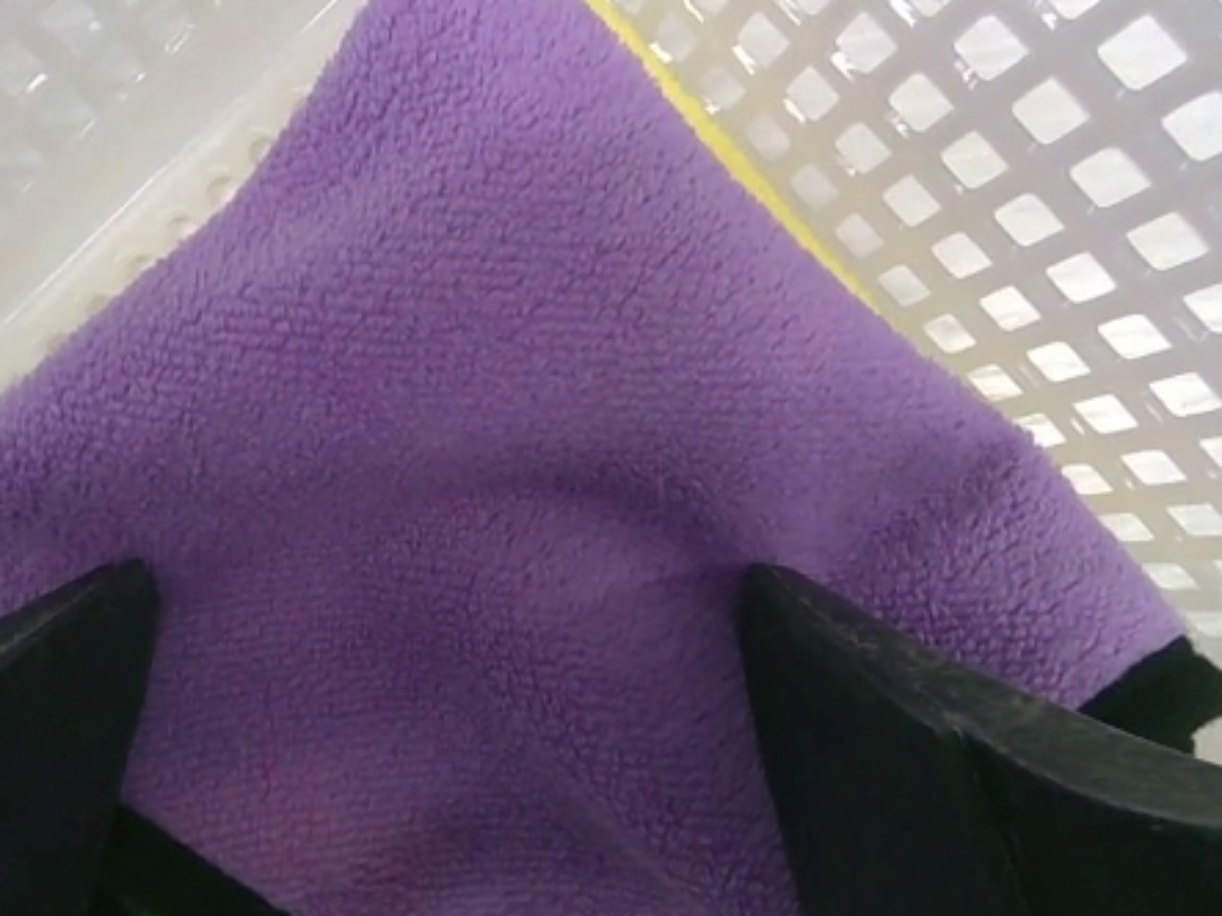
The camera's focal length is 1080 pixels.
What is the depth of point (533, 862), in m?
0.138
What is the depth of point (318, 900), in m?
0.137
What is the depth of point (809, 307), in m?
0.129
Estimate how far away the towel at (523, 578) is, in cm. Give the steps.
Actual size ≈ 10.5 cm
Edges: (233, 878), (823, 270)
Size in the image = √((823 − 233)² + (878 − 270)²) = 847 px
Depth = focal length × actual size ÷ size in the image = 1080 × 10.5 ÷ 847 = 13.4 cm
